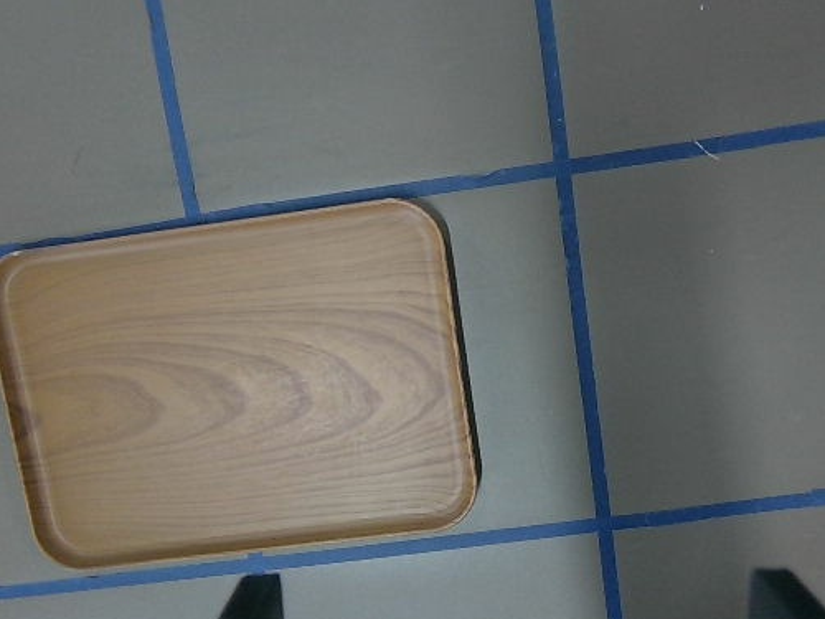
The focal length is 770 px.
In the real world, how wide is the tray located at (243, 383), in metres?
about 0.224 m
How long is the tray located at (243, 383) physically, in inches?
about 12.4 in
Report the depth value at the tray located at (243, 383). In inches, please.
about 20.4 in
